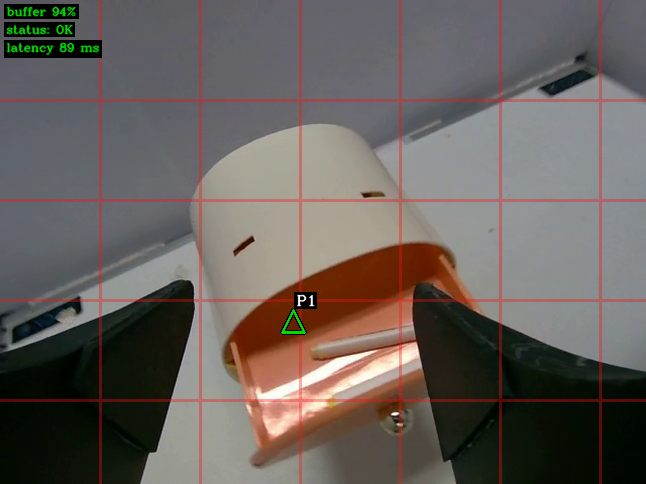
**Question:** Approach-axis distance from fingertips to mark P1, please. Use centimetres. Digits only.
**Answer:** 8.2

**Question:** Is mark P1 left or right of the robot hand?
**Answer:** left

